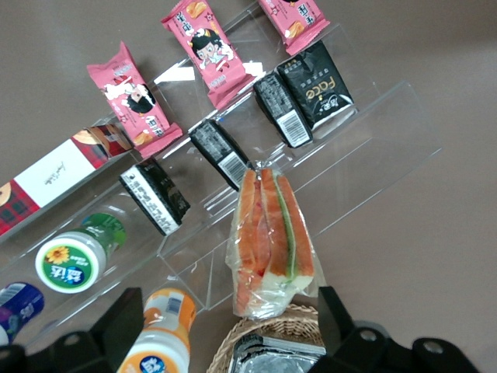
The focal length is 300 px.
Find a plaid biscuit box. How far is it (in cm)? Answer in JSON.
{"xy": [71, 162], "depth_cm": 30.5}
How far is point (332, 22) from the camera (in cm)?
39.8
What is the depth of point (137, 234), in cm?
41.3
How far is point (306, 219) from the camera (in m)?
0.451
